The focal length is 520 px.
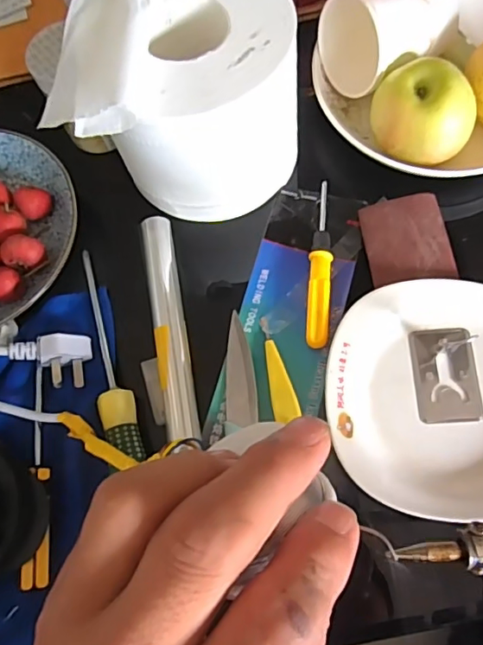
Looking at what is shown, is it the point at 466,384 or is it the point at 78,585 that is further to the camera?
the point at 466,384

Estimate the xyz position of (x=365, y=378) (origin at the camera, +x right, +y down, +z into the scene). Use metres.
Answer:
(0.088, 0.039, 0.362)

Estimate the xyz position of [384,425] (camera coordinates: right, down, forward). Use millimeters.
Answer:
(98, 71, 352)

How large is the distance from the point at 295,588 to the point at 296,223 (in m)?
0.318

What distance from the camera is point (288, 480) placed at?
0.473 feet

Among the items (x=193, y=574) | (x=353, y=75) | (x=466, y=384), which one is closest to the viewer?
(x=193, y=574)

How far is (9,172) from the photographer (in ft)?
1.464

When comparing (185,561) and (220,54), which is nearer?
(185,561)

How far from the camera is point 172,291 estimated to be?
393 millimetres

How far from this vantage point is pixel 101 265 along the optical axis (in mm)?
449

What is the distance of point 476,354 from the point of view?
0.363 m

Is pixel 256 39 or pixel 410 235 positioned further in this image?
pixel 410 235

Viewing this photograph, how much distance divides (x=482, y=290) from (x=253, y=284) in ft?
0.549

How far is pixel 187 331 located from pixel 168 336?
0.054 feet

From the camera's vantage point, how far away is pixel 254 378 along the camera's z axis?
376mm

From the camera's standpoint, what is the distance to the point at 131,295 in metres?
0.432

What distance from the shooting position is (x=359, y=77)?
40.2 cm

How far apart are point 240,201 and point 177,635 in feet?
1.100

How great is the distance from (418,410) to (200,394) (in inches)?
6.10

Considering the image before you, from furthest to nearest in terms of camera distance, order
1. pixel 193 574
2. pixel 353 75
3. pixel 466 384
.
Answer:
pixel 353 75, pixel 466 384, pixel 193 574

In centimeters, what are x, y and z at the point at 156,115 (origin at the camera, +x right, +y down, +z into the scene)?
(-4.9, -12.1, 30.9)

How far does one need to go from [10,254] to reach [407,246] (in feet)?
0.969

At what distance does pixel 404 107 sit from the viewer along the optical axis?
36.9cm
